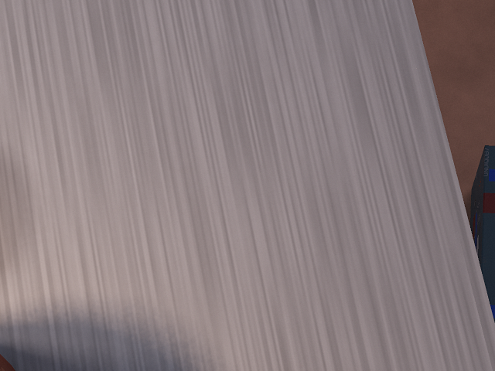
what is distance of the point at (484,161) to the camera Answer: It's 30.4 inches away.
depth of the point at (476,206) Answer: Close to 32.0 inches.
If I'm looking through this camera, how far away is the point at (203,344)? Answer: It's 15.5 inches away.
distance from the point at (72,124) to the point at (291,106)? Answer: 2.7 inches or so.
